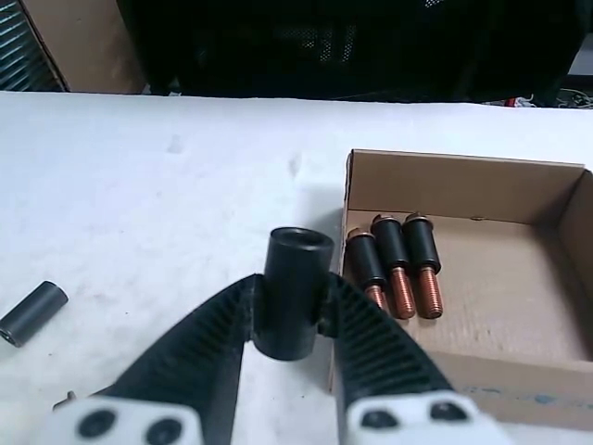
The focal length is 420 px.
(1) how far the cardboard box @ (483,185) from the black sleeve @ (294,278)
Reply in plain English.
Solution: About 0.196 meters, straight-line.
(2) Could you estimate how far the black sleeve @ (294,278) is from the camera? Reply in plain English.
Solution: It's 0.125 meters away.
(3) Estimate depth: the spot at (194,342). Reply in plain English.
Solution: The spot at (194,342) sits about 0.100 meters away.
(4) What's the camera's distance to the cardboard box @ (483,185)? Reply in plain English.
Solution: About 0.276 meters from the camera.
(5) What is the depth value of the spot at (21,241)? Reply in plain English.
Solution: That's 0.281 meters.
